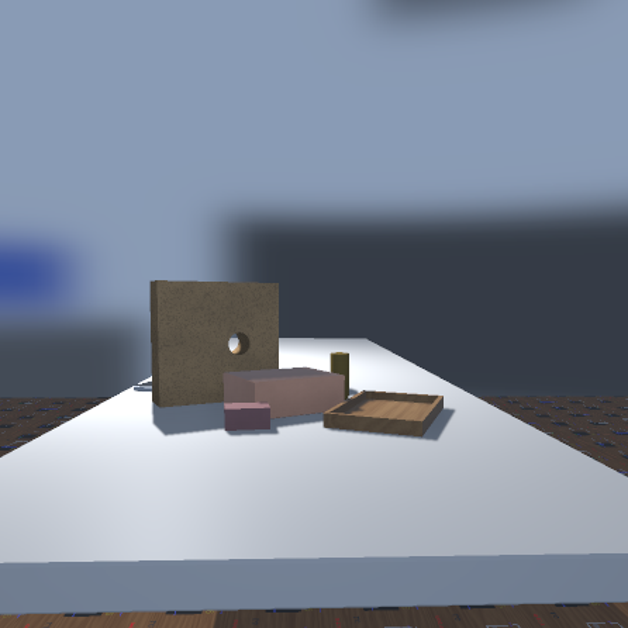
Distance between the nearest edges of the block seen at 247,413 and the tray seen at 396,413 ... 60 mm
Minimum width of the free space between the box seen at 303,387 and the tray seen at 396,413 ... 7 mm
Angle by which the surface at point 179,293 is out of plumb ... 0 deg
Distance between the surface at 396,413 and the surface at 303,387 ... 120 mm
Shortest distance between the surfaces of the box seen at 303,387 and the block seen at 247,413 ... 9 mm
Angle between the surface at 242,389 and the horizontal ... 90 deg
